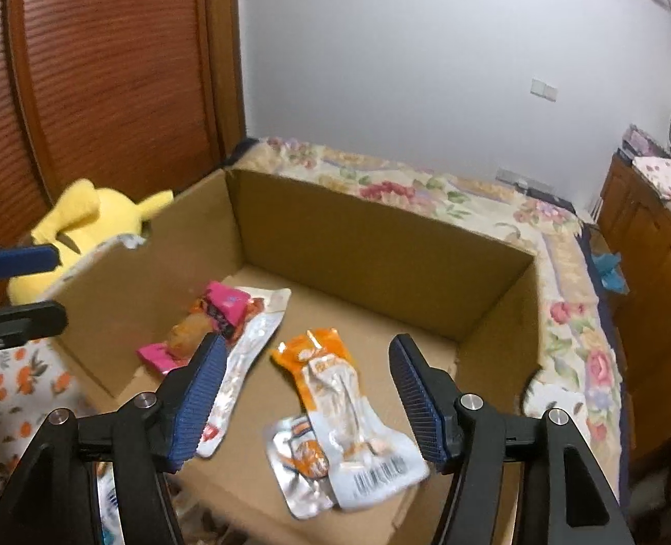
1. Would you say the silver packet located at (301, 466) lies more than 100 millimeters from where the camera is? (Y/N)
Y
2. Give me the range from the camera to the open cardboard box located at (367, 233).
around 276 millimeters
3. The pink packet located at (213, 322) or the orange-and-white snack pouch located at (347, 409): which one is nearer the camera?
the orange-and-white snack pouch
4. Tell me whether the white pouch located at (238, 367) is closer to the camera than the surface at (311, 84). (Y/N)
Y
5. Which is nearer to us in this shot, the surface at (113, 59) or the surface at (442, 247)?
the surface at (442, 247)
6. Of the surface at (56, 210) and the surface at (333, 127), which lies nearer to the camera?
the surface at (56, 210)
